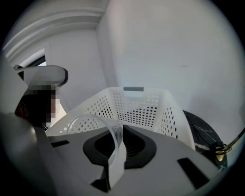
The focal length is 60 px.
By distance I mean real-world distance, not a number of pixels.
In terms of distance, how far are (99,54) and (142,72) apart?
99.2 centimetres

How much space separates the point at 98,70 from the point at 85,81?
354mm

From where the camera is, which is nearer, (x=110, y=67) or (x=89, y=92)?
(x=110, y=67)

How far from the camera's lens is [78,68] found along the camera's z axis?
81.1cm

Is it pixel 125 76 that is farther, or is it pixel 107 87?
pixel 107 87

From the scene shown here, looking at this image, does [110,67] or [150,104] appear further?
[110,67]

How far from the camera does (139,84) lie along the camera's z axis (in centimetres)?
55.1

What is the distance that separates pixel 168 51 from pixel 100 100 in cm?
47.7

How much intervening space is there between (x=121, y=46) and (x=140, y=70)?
34.5cm

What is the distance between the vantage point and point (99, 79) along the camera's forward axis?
112.1cm

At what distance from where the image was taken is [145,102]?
0.215 m

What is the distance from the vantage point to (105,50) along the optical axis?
29.00 inches

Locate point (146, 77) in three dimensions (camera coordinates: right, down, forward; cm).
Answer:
(20.2, -17.3, 45.7)

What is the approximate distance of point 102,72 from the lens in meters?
1.119

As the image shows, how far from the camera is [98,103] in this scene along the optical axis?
8.60 inches

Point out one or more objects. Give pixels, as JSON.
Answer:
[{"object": "basket", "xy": [142, 107]}, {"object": "clear plastic cup", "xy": [115, 141]}]

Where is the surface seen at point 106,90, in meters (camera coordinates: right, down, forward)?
(-0.072, -0.029, 0.248)

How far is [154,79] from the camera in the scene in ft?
1.355
